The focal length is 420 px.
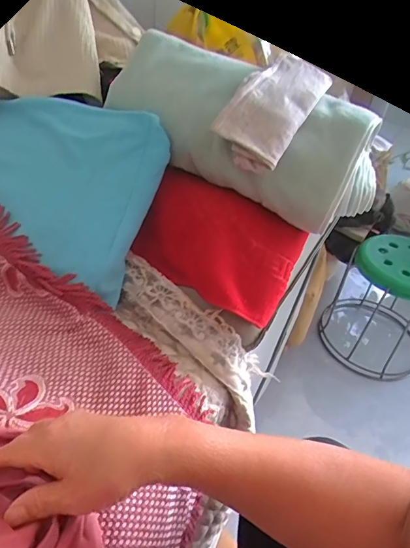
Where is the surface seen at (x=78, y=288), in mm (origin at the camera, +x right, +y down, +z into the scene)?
(-156, 18, 521)

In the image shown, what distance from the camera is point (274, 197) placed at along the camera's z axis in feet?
1.767

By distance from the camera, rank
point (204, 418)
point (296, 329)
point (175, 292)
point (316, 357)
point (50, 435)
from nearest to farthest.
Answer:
point (50, 435), point (204, 418), point (175, 292), point (296, 329), point (316, 357)

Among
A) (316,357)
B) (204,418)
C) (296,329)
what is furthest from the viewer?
(316,357)

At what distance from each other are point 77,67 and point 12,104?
0.108 m

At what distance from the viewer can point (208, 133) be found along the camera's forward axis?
20.82 inches

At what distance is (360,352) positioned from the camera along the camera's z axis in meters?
1.419

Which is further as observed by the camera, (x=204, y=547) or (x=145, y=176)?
(x=204, y=547)

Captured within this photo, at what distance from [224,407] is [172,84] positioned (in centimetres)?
42.2

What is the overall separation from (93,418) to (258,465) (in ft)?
0.413

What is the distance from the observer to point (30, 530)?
297 mm

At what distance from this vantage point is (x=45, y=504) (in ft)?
1.007

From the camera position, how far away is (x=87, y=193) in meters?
0.545

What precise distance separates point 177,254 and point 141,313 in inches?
3.72

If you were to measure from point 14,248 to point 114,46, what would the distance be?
37.3 centimetres

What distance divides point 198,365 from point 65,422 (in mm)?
227

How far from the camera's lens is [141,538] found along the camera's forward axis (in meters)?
0.385

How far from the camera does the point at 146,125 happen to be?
512mm

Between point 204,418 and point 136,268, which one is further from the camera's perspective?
point 136,268

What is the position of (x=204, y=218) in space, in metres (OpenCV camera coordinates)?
(0.000, -0.071, 0.540)

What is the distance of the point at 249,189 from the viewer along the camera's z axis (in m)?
0.548

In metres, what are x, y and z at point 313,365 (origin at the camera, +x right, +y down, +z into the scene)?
(0.332, 0.278, 1.297)

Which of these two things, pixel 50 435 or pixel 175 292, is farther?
pixel 175 292
